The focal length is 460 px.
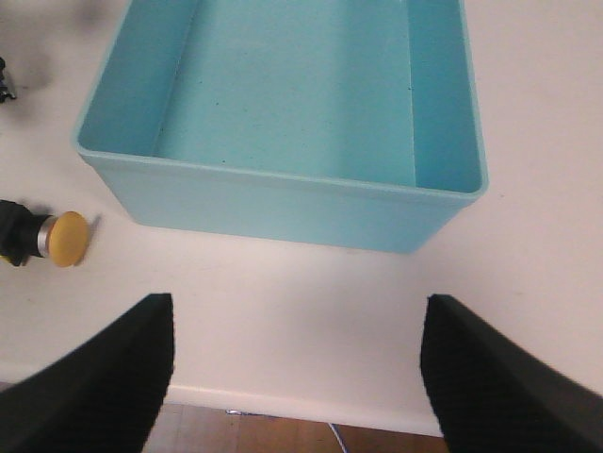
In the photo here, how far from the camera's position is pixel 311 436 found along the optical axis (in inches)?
38.13

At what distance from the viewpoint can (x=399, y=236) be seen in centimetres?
32.3

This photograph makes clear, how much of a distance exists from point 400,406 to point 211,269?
0.159 meters

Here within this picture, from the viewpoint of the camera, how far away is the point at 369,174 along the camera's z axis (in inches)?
15.05

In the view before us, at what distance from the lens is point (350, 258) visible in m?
0.350

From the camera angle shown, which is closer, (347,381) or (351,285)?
(347,381)

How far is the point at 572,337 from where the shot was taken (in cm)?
33.7

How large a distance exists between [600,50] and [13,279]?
1.887 ft

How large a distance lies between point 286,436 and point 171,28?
0.840m

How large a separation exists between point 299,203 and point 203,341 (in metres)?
0.115

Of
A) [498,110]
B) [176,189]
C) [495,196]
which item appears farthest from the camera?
[498,110]

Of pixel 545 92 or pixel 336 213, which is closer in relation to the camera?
pixel 336 213

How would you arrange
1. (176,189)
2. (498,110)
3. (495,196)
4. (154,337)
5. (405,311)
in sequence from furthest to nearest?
1. (498,110)
2. (495,196)
3. (405,311)
4. (176,189)
5. (154,337)

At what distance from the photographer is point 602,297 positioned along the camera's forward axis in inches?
13.93

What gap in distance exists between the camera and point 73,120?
0.391 metres

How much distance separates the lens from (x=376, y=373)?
0.313 metres

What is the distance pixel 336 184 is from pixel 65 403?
0.208 meters

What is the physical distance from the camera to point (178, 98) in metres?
0.405

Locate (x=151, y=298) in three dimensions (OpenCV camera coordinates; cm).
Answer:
(-3.4, 1.9, 10.8)

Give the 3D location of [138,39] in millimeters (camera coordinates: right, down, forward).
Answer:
(-113, -125, 332)

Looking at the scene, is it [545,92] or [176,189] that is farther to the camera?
[545,92]

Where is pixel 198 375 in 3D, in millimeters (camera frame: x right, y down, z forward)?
(-65, 104, 304)

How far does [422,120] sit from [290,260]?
16.2 cm
